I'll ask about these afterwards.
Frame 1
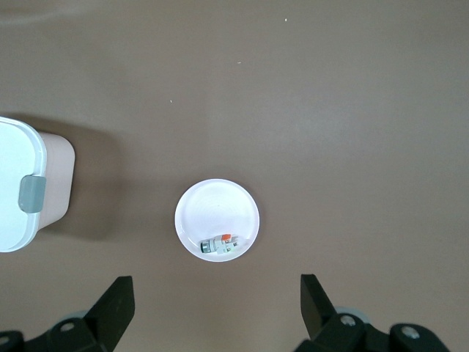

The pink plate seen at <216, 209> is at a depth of 62.4 centimetres.
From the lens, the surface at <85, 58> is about 61.2 centimetres away.
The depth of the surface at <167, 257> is 64.6 centimetres.
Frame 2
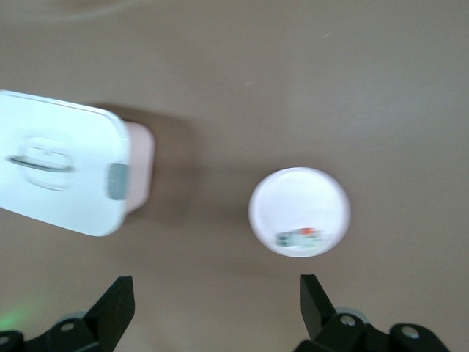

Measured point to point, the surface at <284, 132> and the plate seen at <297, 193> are 12.4 centimetres apart.
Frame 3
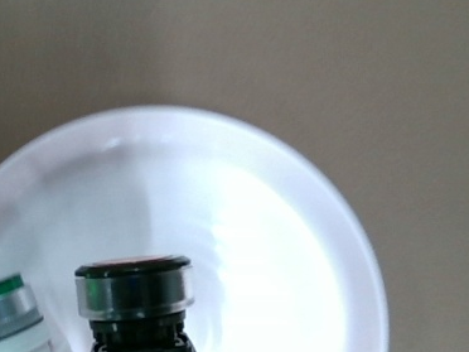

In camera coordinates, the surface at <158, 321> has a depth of 12.5 centimetres.
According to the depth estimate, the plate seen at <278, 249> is 20.5 centimetres from the camera.
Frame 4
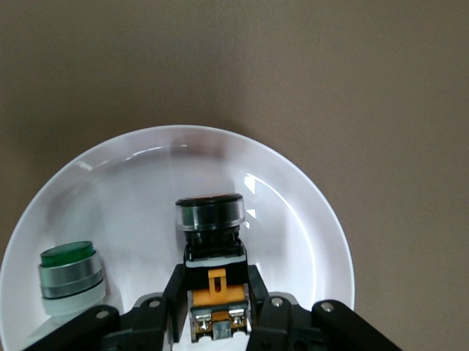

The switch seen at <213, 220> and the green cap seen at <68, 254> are 6.8 centimetres apart.
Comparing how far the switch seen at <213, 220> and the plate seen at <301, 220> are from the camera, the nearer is the switch.
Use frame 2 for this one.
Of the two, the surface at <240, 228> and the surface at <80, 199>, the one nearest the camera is the surface at <80, 199>.
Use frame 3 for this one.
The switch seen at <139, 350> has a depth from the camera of 12.2 centimetres.
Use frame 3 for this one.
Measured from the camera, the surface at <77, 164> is 18.7 centimetres away.
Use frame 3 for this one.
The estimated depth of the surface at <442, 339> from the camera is 22.4 centimetres.
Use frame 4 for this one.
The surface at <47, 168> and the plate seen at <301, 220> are 14.3 centimetres apart.
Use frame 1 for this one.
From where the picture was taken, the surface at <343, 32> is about 58.3 centimetres away.
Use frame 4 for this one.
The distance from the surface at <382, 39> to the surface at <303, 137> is 7.6 centimetres.
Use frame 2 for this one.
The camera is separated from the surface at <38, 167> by 53.3 centimetres.
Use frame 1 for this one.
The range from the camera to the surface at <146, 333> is 66.6 centimetres.
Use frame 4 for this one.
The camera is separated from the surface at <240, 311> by 12.4 centimetres.
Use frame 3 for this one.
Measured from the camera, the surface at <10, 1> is 19.7 centimetres away.
